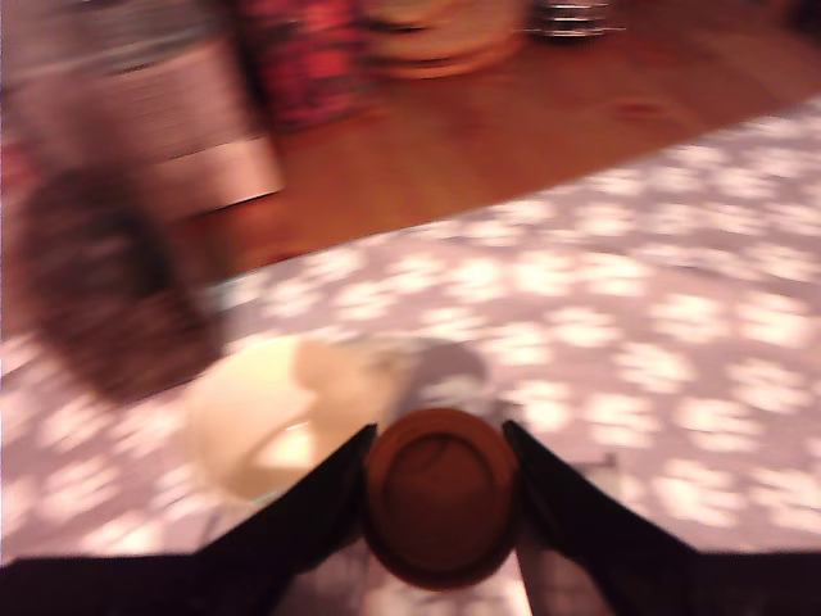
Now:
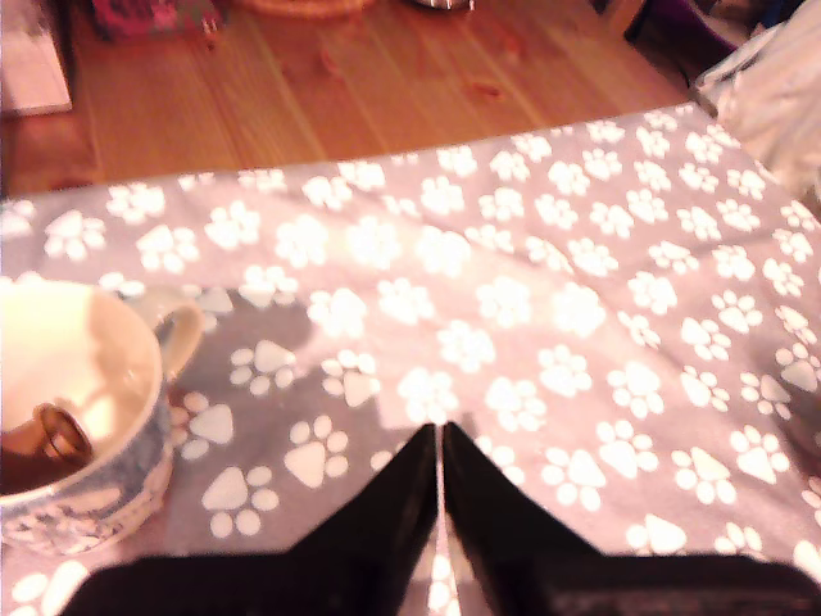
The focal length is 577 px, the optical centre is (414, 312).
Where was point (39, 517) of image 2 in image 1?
hidden
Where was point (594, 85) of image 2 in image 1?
[756, 81]
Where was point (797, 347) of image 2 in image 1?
out of view
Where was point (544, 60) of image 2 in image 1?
[696, 67]
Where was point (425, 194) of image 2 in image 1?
[585, 220]
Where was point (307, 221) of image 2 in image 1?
[476, 261]
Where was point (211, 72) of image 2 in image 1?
[380, 143]
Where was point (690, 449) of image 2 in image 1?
out of view
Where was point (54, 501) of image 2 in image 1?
hidden
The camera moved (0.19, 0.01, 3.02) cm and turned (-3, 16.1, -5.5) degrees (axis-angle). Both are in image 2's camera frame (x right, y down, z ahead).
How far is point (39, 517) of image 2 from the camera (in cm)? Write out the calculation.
Same point in image 1: hidden, so can't triangulate
Depth by eye: about 18.0 cm
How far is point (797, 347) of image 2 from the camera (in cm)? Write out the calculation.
Same point in image 1: out of view, so can't triangulate
Depth by eye: about 37.0 cm
